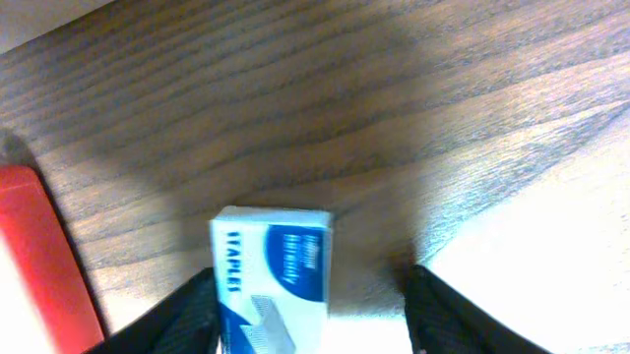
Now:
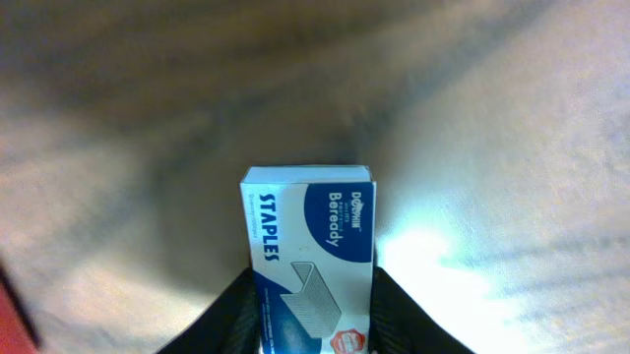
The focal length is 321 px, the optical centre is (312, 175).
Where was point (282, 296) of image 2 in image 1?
moved
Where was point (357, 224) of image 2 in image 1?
moved
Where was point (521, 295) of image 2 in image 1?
out of view
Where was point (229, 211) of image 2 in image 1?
hidden
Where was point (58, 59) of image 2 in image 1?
[183, 182]
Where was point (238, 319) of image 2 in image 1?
on the gripper
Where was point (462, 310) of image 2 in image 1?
out of view
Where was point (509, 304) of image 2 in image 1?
out of view
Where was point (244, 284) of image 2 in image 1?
on the gripper
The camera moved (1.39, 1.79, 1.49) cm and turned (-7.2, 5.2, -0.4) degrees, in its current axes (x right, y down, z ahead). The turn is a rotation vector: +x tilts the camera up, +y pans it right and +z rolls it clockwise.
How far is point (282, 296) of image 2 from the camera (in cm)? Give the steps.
Same point in image 1: it moved, so can't triangulate
Estimated depth: about 8.1 cm
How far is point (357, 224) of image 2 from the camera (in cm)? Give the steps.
Same point in image 1: it moved, so can't triangulate
Estimated depth: about 7.4 cm
